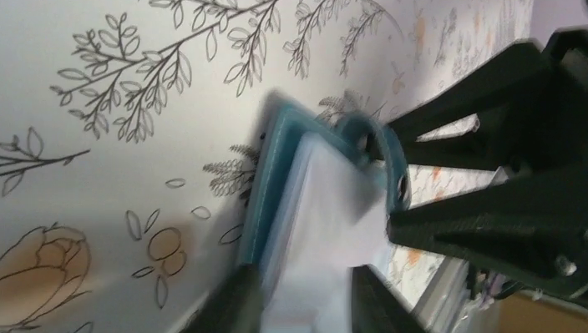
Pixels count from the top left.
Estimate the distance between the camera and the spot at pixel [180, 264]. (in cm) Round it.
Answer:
9 cm
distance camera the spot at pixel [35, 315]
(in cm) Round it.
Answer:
7 cm
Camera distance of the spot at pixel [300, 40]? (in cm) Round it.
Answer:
12 cm
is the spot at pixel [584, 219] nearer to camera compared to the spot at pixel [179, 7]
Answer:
No
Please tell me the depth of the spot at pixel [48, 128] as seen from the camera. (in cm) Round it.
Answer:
6 cm
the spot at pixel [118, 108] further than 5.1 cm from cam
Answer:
Yes
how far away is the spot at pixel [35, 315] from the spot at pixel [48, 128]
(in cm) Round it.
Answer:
3 cm
